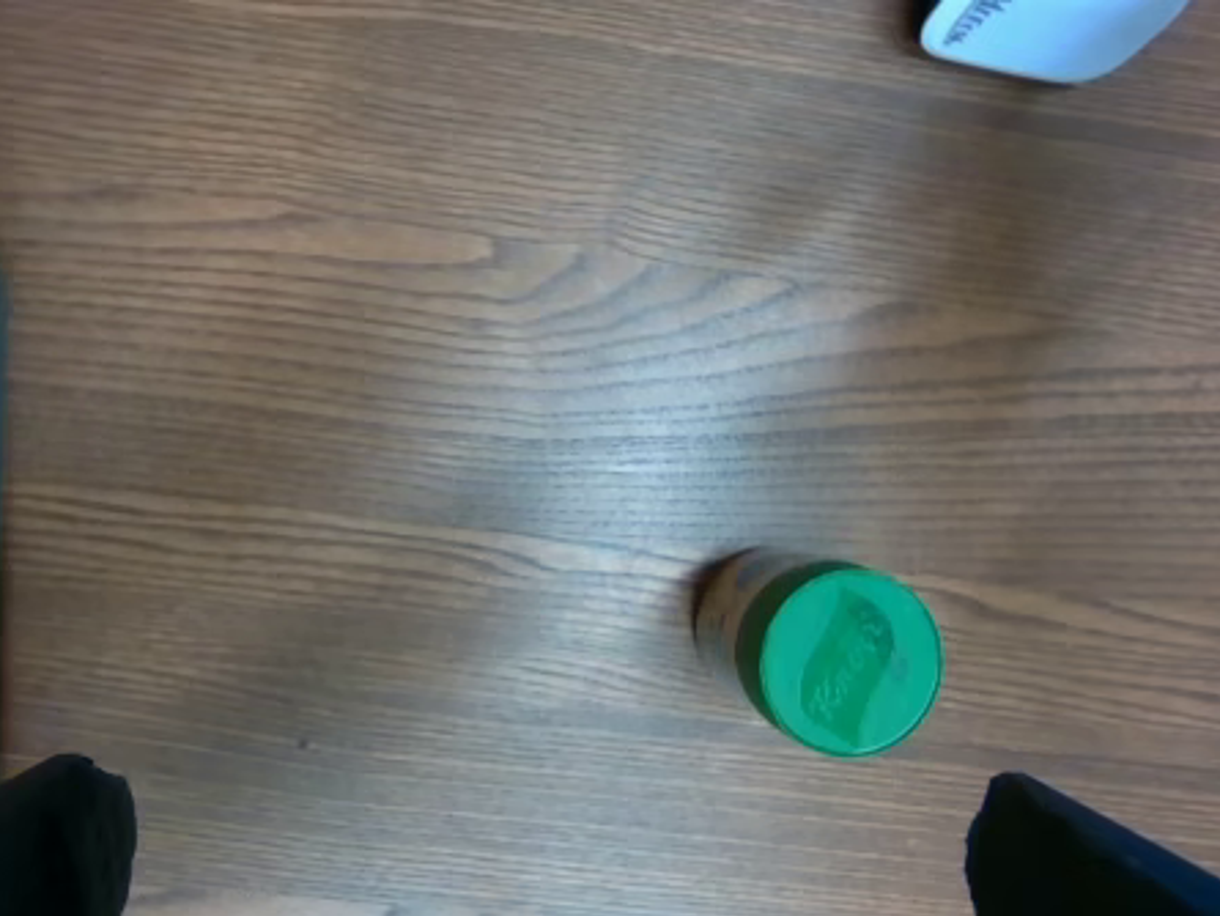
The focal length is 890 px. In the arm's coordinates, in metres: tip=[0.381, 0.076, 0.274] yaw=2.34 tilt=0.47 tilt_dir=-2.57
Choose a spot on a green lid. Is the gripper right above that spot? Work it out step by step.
Green lid: at (854, 643)
Going straight down, the gripper lands at: (476, 577)
Error right in the picture ≈ 0.127 m
Error up in the picture ≈ -0.016 m
Picture right, in the arm's axes = (cos(yaw), sin(yaw)) = (cos(2.34), sin(2.34)) = (-0.696, 0.718)
Picture up, in the arm's axes = (-sin(yaw), cos(yaw)) = (-0.718, -0.696)
Move = error right * picture right + error up * picture up = 0.127 * (-0.696, 0.718) + (-0.016) * (-0.718, -0.696) = (-0.077, 0.102) m
Goal = tip + move = (0.381, 0.076) + (-0.077, 0.102) = (0.304, 0.178) m
Distance to move = sqrt((-0.077)^2 + 0.102^2) = 0.128 m
Lined up (within 0.02 m)? 0.128 >= 0.02, so no
